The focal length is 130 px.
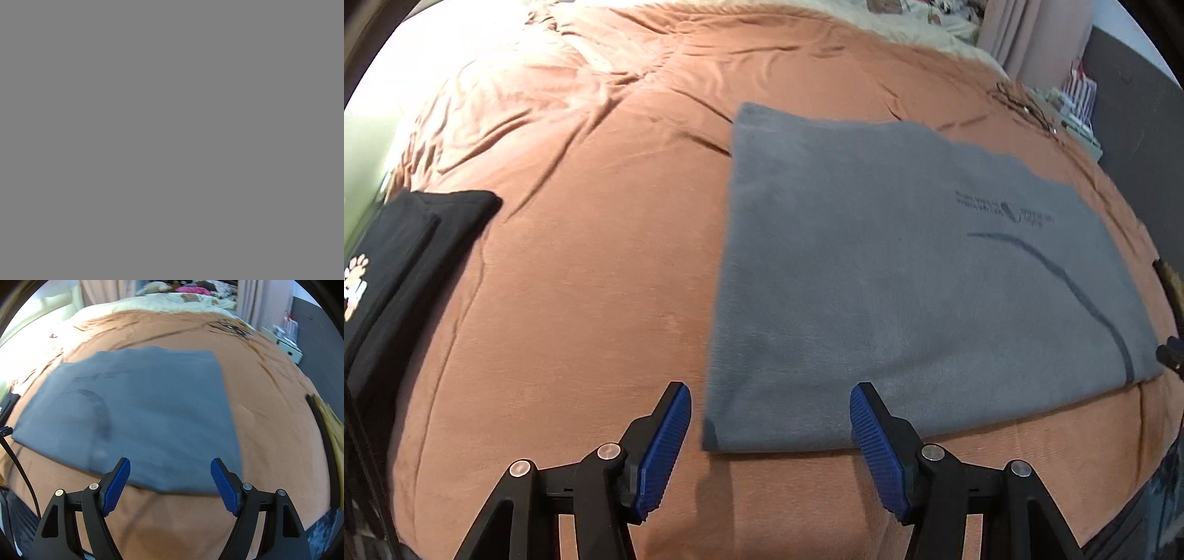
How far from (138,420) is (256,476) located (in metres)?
0.215

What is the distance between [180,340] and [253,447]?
1.410ft

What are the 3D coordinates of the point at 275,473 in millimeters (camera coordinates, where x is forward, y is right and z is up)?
(178, 192, -89)

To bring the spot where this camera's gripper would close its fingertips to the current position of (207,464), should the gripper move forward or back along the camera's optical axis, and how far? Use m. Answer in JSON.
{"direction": "forward", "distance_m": 0.054}

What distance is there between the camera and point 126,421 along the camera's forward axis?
20.9cm

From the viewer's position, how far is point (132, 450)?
0.620 ft

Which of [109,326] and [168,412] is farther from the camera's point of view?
[109,326]

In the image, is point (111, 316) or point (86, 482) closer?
point (86, 482)

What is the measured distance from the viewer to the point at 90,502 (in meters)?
0.057

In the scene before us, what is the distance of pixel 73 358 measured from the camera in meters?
0.429

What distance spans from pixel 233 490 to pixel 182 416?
164 mm

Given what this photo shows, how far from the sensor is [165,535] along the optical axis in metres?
0.134

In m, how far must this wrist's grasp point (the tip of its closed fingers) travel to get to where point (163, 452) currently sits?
0.061

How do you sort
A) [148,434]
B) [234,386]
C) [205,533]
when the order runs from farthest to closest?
[234,386]
[148,434]
[205,533]

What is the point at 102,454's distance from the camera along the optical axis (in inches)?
7.08

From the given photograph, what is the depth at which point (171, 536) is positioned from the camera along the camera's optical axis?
133 mm

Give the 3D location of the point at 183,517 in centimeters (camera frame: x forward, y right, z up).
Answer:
(15.0, 1.9, -12.4)

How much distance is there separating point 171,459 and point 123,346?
44.6cm

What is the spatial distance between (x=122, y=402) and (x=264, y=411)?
0.301 metres

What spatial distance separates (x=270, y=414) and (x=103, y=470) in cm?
34.7

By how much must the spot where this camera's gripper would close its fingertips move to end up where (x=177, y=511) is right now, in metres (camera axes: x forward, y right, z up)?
(0.025, 0.010, -0.080)

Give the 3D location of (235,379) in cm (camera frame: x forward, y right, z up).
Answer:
(31.3, 17.0, 11.7)

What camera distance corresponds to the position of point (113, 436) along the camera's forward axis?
19.8 centimetres

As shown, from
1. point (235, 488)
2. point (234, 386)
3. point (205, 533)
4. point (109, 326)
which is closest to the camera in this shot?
point (235, 488)

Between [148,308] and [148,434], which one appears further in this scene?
[148,308]

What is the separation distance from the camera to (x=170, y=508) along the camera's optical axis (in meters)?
0.156

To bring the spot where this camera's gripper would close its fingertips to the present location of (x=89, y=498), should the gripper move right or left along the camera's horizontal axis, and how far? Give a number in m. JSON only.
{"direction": "left", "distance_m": 0.047}
